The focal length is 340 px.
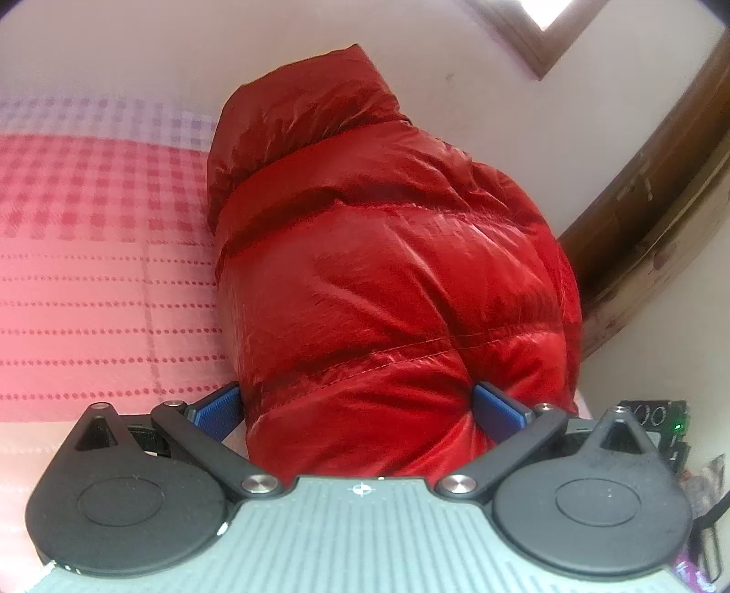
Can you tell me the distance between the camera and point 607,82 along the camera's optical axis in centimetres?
50.6

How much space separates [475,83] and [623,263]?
3.774 ft

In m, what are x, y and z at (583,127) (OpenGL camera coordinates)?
(0.534, 0.425, -0.604)

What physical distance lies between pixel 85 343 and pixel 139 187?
0.664 feet

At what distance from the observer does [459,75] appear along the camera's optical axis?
1.509ft

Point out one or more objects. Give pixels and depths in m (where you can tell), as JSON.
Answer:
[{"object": "pink patterned bedspread", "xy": [100, 282], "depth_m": 0.218}, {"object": "shiny red puffer jacket", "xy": [387, 256]}]

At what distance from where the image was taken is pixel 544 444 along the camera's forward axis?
7.2 cm

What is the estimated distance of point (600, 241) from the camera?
1.04 metres

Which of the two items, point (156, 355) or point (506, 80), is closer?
point (156, 355)

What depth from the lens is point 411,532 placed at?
4.5 centimetres

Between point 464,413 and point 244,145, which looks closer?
point 464,413

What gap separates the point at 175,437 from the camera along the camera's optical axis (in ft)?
0.24

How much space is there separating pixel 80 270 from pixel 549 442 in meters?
0.32

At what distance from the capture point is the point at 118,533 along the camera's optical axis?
0.118 ft

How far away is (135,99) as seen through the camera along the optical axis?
34.9 centimetres

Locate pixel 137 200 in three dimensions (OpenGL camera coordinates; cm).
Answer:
(-23.7, 10.9, -29.0)

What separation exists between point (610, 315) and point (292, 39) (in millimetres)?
1513

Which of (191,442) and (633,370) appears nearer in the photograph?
(191,442)
